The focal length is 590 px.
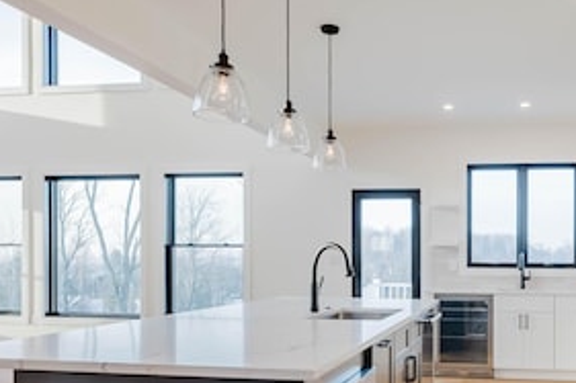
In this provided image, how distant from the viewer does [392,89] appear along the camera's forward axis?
5.37 m

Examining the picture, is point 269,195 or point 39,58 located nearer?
point 269,195

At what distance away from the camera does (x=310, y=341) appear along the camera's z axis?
7.10ft

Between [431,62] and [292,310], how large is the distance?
235 centimetres

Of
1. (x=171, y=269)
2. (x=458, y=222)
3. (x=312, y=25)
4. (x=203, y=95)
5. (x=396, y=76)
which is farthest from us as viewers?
(x=171, y=269)

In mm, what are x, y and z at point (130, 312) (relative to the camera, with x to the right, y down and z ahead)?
(-1875, 1540, 7800)

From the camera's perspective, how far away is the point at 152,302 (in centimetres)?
764

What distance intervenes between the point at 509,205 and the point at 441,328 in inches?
63.3

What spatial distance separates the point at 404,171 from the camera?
6.71m

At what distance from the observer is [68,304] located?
812 cm

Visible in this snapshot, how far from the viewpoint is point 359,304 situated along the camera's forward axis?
384 centimetres

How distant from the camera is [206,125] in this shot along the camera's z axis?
7.57 m

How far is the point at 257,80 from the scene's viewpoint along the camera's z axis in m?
5.41

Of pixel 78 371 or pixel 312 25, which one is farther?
pixel 312 25

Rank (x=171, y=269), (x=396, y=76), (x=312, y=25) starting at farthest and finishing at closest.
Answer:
(x=171, y=269) → (x=396, y=76) → (x=312, y=25)

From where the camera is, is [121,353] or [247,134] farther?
[247,134]

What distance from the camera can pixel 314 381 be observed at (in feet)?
5.82

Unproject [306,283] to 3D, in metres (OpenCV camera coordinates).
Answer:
(0.25, 1.11, 7.05)

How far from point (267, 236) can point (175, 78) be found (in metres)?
3.24

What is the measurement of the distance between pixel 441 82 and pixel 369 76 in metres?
0.63

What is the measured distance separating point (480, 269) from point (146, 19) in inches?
163

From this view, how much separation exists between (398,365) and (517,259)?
3665 mm

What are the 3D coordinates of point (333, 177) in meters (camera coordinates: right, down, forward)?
(0.57, -0.15, 7.01)
